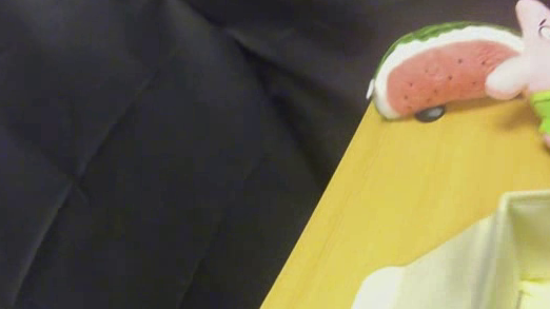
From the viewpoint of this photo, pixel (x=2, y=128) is 0.597 m away.
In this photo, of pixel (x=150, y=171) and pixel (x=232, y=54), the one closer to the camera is pixel (x=150, y=171).
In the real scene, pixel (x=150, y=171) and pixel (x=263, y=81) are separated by 0.437 m, point to point.
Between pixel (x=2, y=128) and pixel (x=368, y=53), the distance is 0.827 m.
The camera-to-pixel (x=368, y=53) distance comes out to 0.752 m.
